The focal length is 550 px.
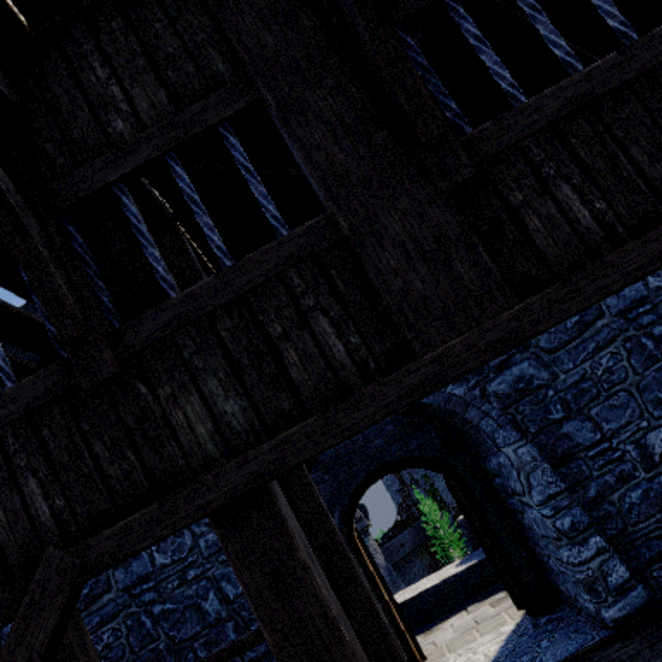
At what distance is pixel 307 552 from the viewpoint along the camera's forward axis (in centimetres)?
264

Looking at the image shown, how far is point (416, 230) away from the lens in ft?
9.19

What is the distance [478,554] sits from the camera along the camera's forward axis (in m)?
10.8

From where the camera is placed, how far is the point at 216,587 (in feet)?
21.1

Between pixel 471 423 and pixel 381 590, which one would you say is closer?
pixel 471 423

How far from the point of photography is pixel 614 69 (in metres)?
2.98

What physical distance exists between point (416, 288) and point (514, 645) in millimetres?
6375

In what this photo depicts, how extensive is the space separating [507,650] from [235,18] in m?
7.48

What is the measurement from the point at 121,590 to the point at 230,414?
17.2 feet

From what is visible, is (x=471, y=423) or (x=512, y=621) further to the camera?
(x=512, y=621)

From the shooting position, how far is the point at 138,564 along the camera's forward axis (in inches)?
259

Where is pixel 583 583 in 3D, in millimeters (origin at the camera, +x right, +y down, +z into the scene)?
(2841, 2871, 5973)

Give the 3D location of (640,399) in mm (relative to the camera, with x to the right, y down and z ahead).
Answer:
(3695, 861, 6644)

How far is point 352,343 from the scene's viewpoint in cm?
271

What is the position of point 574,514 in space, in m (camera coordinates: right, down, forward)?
(2.76, 2.12, 6.12)

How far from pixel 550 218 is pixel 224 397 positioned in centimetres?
182

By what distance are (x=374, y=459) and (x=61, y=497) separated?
584 centimetres

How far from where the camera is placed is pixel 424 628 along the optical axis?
962 cm

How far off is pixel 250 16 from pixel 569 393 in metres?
5.44

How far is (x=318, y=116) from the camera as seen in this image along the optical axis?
119 inches

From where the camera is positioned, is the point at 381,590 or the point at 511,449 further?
the point at 381,590
